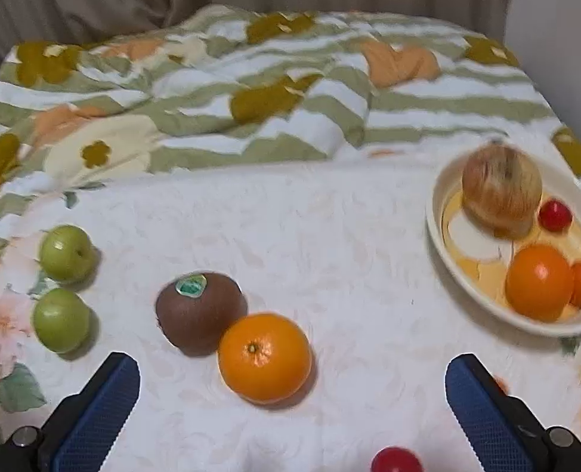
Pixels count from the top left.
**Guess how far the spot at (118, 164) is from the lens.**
around 27.1 inches

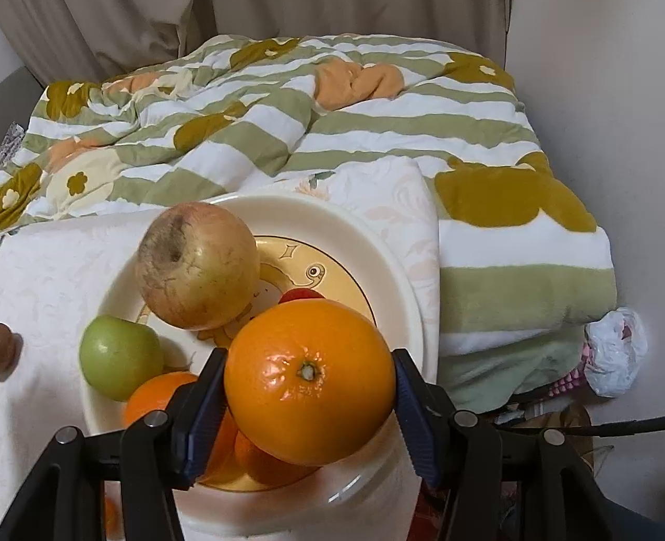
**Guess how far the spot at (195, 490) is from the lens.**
around 5.0 inches

